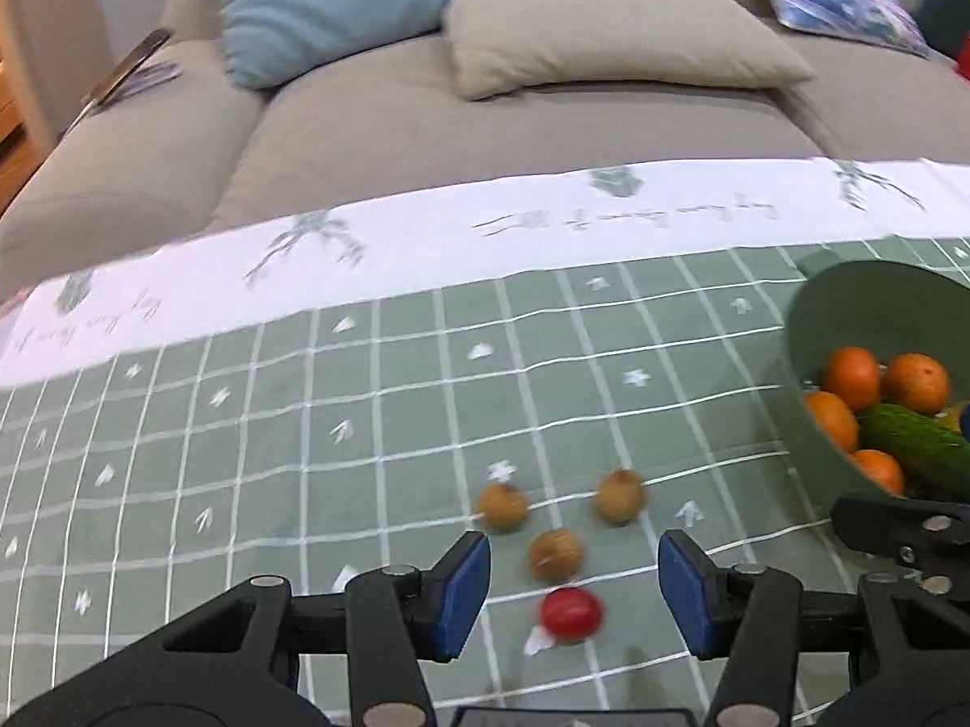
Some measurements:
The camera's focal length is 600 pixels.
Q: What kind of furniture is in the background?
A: A beige sofa with cushions.
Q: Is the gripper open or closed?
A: The gripper is open.
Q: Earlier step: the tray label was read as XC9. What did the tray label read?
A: XC9
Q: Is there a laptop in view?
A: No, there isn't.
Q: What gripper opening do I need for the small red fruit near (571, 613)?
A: That'd be about 1.2 in.
